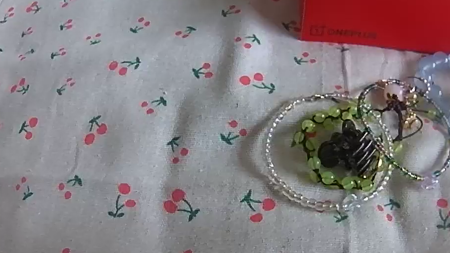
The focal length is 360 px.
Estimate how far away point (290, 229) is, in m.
0.155
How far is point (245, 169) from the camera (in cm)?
17.3
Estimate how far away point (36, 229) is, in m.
0.161
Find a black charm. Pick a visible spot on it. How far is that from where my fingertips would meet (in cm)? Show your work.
Where the fingertips would meet: at (249, 250), depth: about 13.1 cm
Black charm: at (349, 147), depth: about 16.5 cm
Ahead = object depth - fingertip depth = 16.5 - 13.1 = 3.4 cm
Right of the fingertips: about 4.7 cm
Down from the fingertips: about -3.8 cm
Total distance = sqrt(ahead^2 + right^2 + down^2) = sqrt(3.4^2 + 4.7^2 + (-3.8)^2) = 6.9 cm
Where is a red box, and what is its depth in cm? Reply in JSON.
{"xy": [391, 7], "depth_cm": 18.3}
